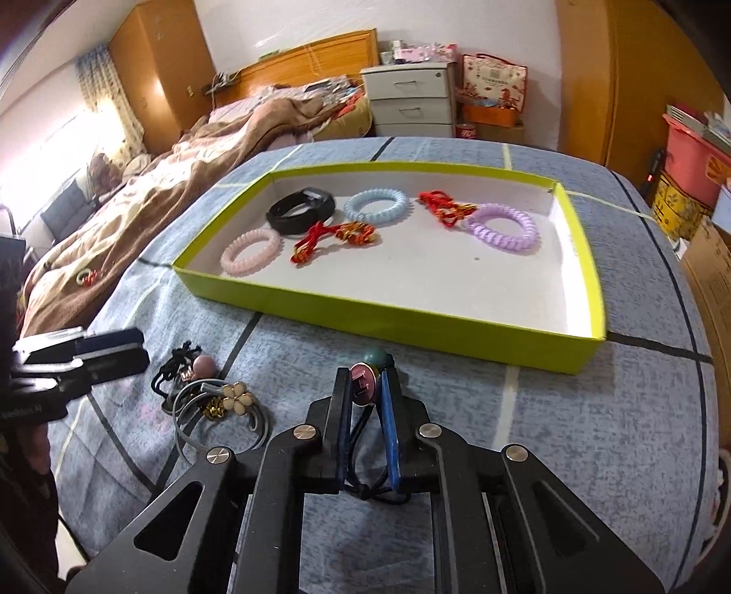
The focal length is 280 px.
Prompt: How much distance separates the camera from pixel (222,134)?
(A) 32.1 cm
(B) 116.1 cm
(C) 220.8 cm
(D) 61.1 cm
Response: B

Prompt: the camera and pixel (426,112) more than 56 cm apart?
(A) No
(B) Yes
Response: B

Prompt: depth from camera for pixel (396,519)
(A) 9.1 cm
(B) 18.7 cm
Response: A

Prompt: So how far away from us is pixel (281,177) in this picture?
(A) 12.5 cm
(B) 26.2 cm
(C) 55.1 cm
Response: B

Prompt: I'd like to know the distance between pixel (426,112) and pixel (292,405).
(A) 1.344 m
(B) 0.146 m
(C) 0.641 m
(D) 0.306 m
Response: A

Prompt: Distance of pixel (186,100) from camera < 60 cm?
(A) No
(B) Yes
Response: A

